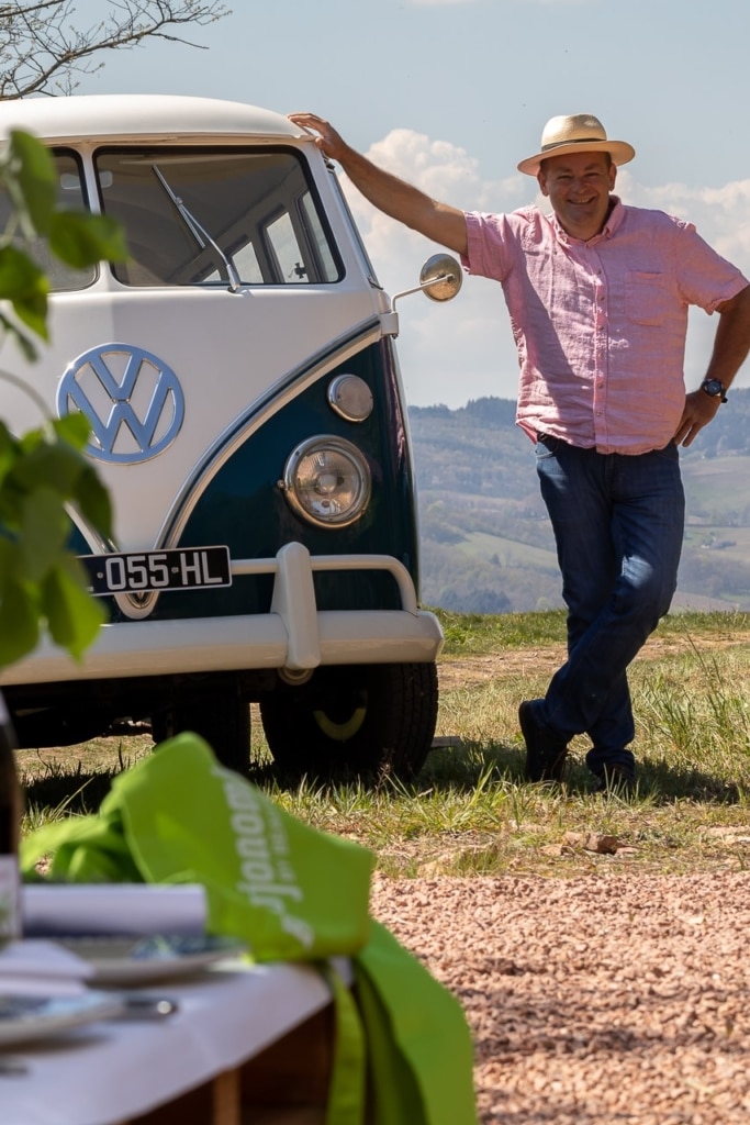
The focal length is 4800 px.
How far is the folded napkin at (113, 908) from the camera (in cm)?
614.5
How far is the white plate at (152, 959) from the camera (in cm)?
574.0
